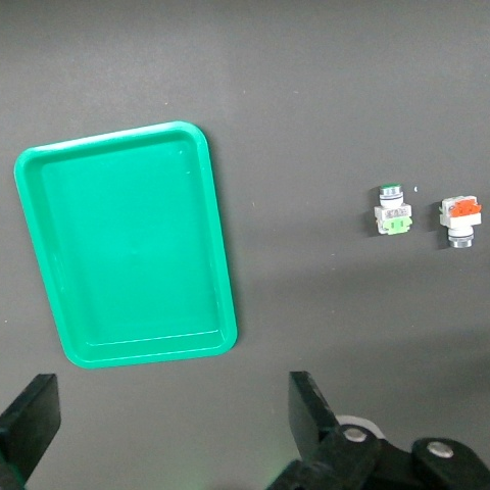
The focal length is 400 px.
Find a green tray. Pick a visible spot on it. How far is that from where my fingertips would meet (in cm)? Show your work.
Where the fingertips would meet: at (175, 398), depth ≈ 16.4 cm
Green tray: at (120, 204), depth ≈ 55.5 cm
Forward = object depth - fingertip depth = 55.5 - 16.4 = 39.1 cm
Right of the fingertips ≈ -10.1 cm
Down from the fingertips ≈ -12.5 cm
Total distance = sqrt(forward^2 + right^2 + down^2) = sqrt(39.1^2 + (-10.1)^2 + (-12.5)^2) = 42.3 cm
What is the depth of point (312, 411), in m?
0.119
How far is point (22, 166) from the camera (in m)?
0.523
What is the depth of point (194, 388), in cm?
62.6
